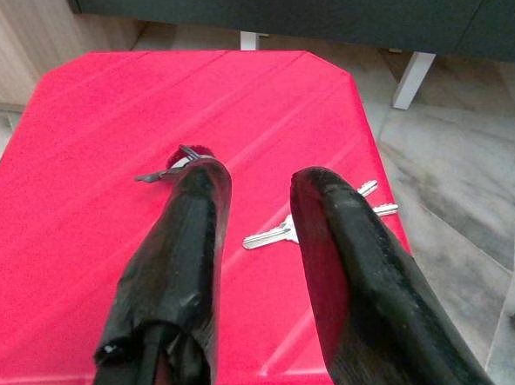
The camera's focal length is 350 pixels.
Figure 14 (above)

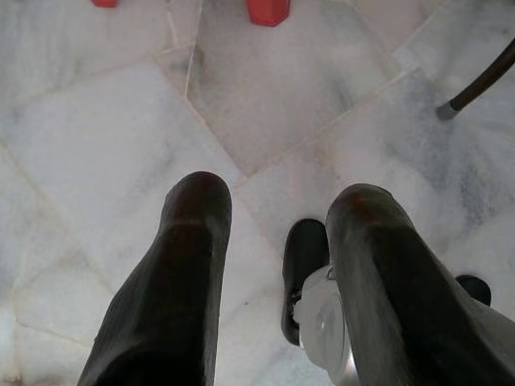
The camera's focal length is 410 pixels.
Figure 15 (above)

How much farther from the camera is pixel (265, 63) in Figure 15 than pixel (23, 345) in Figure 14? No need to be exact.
0.48 meters
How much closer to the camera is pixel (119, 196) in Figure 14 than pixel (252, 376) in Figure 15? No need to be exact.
0.42 meters
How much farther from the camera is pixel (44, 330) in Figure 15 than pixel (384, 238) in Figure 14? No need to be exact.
0.59 meters
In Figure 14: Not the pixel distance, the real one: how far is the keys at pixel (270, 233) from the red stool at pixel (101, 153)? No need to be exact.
0.14 meters
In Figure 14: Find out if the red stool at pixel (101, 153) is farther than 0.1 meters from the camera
Yes
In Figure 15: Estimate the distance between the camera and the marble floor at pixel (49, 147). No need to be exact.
0.66 meters
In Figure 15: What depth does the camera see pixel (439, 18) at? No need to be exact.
0.65 meters
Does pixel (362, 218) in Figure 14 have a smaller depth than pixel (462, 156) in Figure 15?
Yes
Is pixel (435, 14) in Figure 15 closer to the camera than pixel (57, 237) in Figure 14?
No
